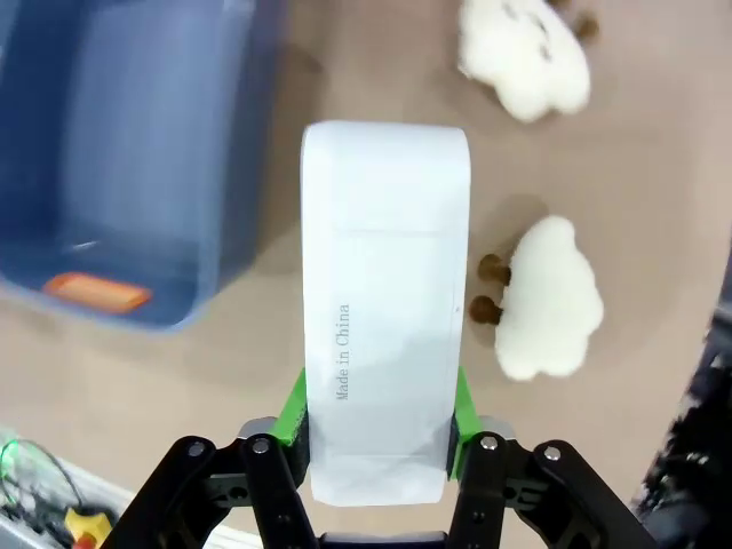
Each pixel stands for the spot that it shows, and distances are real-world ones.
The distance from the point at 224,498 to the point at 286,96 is 24.6 cm.
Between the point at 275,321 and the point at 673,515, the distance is 184.5 cm.
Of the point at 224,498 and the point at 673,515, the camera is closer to the point at 224,498.
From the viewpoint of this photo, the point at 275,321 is 29.5 cm away.
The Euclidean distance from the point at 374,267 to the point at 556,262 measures 17.3 cm.
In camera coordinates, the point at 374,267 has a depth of 10.8 cm.
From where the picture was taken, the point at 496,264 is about 25.2 cm away.
